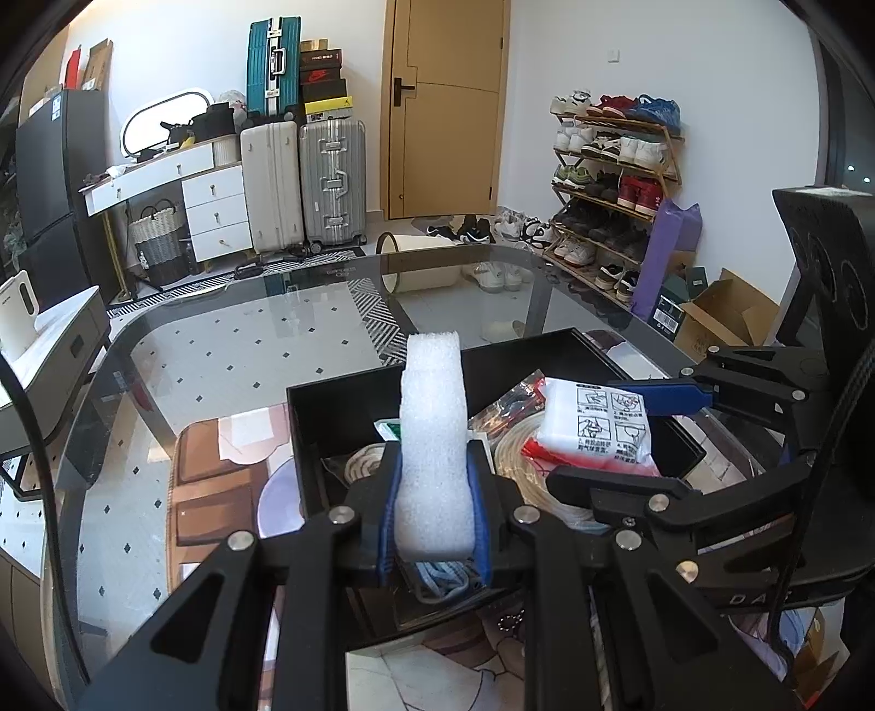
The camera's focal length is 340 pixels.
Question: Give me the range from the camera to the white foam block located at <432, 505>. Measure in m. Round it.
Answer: About 0.10 meters from the camera.

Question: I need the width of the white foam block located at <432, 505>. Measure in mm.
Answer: About 22 millimeters.

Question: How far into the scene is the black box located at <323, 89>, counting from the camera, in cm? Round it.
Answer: Roughly 126 centimeters from the viewpoint.

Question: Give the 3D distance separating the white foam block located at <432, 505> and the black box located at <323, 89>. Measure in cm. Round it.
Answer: My estimate is 198 centimeters.

